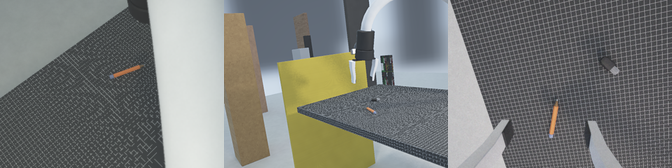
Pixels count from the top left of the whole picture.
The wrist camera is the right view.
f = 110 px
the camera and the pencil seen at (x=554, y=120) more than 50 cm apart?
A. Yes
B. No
B
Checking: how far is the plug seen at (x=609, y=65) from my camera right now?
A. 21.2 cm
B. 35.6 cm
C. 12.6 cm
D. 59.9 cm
A
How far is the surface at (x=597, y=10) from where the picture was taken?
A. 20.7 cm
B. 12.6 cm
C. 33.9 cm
A
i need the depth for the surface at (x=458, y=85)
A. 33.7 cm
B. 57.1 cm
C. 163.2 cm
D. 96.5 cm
D
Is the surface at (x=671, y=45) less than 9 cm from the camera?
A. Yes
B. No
B
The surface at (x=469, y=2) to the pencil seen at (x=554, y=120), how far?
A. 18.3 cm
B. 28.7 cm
B
